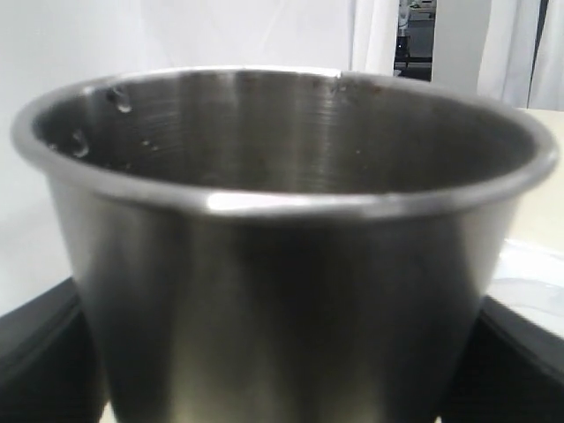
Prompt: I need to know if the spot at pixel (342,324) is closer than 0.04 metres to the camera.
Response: no

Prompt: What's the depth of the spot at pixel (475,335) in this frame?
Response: around 8.7 centimetres

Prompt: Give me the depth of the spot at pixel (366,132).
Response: around 13.0 centimetres

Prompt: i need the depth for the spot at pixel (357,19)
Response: around 73.7 centimetres

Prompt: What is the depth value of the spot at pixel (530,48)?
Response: around 86.8 centimetres

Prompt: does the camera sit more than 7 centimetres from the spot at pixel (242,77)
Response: yes

